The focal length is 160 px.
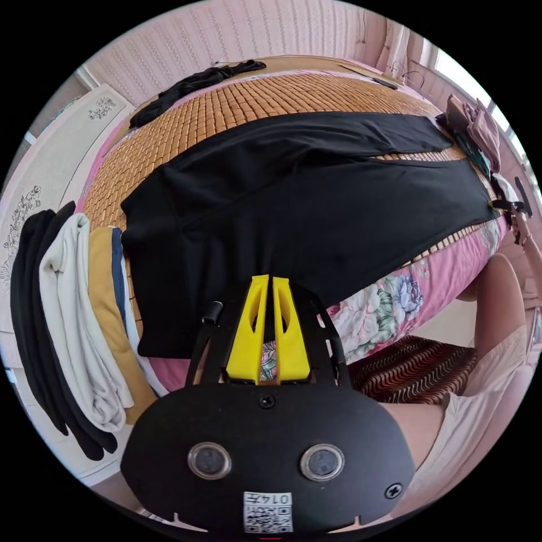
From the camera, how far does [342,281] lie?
0.602 ft

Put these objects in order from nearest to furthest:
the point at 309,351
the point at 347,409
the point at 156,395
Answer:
the point at 347,409 < the point at 309,351 < the point at 156,395

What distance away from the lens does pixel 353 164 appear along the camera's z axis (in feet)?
0.643

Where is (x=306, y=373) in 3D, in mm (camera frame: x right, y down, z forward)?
(14, 41, 60)

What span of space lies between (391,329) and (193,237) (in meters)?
0.309

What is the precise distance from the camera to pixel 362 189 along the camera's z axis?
0.192 meters

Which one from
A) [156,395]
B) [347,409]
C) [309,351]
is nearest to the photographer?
[347,409]

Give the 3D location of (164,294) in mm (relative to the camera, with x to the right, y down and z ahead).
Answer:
(-162, 26, 202)

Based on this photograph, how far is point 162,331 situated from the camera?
0.198 metres

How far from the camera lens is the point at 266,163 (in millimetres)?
205

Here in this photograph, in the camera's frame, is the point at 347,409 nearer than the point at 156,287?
Yes

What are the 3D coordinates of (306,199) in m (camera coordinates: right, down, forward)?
(0.045, -0.104, 0.197)

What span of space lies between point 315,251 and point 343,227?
52 millimetres

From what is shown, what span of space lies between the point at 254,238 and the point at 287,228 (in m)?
0.044

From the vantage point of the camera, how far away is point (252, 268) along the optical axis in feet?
0.641

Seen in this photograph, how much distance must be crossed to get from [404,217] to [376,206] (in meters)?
0.049

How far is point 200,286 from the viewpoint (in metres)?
0.195

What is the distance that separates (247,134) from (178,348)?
0.372 m

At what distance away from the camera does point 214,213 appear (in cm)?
20.4

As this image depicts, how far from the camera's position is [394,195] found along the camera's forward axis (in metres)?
0.183

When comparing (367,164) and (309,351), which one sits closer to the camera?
(309,351)

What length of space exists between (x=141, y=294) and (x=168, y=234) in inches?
4.36
